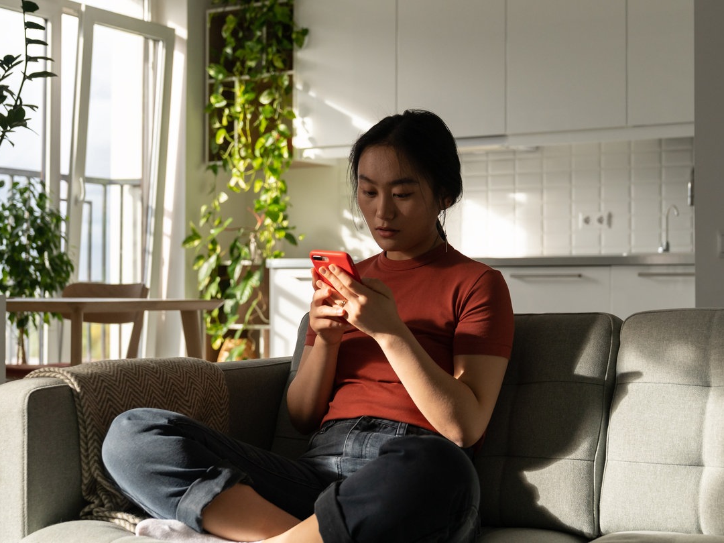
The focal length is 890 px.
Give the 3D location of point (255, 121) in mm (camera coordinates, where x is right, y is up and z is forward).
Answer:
(-647, 913, 5449)

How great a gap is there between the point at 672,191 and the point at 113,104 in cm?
316

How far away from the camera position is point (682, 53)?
4094mm

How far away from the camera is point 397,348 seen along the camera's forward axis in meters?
1.52

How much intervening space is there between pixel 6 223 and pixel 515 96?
2499 millimetres

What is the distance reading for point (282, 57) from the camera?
5.22m

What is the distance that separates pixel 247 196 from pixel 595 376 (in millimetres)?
4265

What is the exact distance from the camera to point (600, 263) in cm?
404

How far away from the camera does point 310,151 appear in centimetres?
517

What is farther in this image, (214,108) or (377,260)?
(214,108)

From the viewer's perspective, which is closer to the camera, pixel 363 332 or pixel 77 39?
pixel 363 332

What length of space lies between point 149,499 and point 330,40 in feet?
13.1

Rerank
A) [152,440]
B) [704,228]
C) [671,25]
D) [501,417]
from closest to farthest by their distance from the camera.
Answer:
1. [152,440]
2. [501,417]
3. [704,228]
4. [671,25]

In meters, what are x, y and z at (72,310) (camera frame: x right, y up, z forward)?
(-1.06, -0.14, 3.34)

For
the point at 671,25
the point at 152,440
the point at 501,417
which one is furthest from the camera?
the point at 671,25

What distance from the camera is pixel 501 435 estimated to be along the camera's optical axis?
1699 millimetres

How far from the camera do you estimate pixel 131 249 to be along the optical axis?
5.39 meters

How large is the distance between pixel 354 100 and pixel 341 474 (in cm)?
364

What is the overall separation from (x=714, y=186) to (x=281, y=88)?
9.65 ft

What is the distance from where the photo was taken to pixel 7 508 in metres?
1.53

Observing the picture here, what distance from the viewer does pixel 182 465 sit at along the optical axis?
4.56 feet

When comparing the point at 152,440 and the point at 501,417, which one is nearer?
the point at 152,440

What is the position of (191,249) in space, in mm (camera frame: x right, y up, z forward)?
(-1031, 132, 5461)
